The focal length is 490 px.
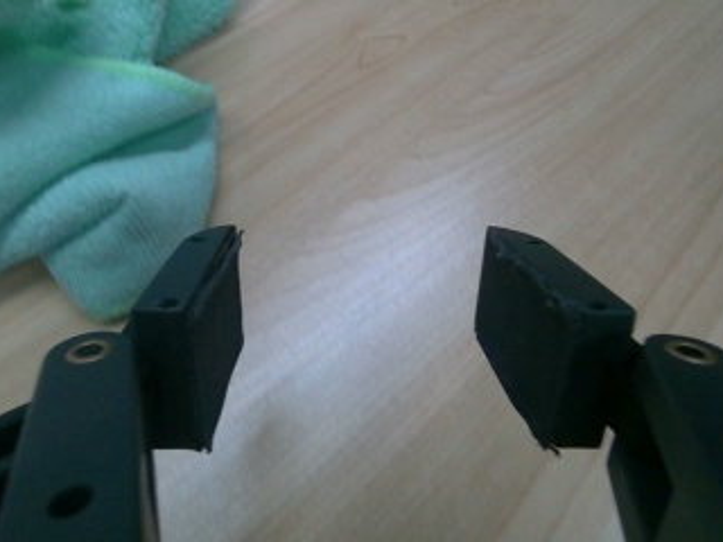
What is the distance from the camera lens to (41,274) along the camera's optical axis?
0.16 meters

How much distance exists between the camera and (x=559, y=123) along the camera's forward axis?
0.714 feet

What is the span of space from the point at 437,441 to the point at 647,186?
0.14 metres

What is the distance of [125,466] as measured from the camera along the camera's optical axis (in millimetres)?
52

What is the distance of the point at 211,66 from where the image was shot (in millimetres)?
212

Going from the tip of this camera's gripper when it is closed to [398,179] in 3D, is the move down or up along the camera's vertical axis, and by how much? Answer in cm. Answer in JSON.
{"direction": "up", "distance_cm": 4.2}

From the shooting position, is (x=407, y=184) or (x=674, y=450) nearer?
(x=674, y=450)

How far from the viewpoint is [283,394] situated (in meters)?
0.15

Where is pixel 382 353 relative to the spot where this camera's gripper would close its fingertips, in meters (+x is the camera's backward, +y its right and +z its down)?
(-0.048, 0.004, 0.020)

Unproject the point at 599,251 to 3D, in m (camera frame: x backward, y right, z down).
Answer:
(-0.188, 0.088, -0.007)

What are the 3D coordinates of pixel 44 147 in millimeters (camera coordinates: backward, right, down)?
(-140, -95, -37)

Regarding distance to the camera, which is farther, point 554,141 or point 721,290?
point 554,141

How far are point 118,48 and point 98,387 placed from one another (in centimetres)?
14.3

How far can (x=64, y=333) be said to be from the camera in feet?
0.50

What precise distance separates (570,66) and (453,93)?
6.3cm

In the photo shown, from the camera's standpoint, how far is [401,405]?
6.05 inches

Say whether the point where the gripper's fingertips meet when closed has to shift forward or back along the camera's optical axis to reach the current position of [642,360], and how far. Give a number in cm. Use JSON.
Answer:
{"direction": "back", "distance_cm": 3.8}

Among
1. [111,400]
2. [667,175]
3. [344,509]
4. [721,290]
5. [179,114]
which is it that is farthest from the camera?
[667,175]

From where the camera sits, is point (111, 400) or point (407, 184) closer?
point (111, 400)

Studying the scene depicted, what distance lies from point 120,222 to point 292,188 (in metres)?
0.06

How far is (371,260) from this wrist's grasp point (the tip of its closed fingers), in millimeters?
64

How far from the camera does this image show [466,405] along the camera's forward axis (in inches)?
6.15

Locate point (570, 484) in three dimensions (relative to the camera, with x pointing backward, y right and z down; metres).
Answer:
(-0.149, 0.062, 0.063)

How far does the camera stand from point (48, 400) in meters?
0.06

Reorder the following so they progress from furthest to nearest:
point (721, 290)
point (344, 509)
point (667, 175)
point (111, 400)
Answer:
point (667, 175) > point (721, 290) > point (344, 509) > point (111, 400)

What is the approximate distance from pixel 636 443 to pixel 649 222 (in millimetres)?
148

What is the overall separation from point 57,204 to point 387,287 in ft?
0.35
